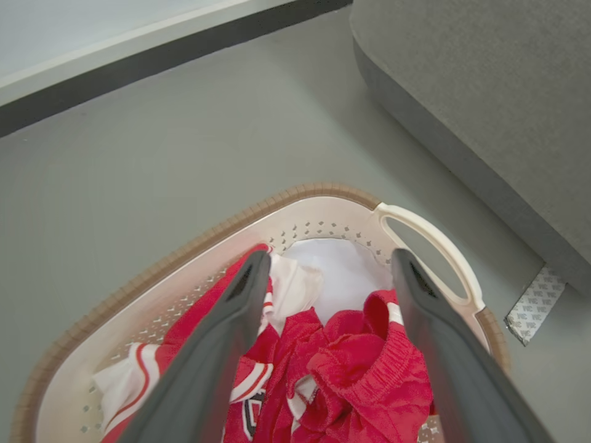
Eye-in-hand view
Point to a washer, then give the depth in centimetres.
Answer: No washer in view, so I can't say.
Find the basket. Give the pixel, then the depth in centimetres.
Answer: x=313, y=213, 27.9 centimeters
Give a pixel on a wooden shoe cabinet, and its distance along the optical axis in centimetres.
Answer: I'd need a view that shows the wooden shoe cabinet, and this one doesn't.
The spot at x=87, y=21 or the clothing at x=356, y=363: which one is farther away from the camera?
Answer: That's the spot at x=87, y=21.
